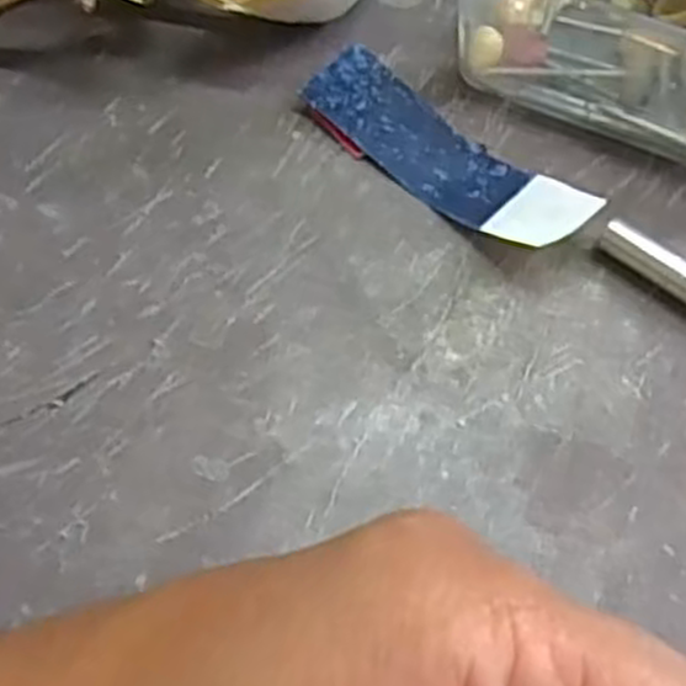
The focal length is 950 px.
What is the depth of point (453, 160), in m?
0.21
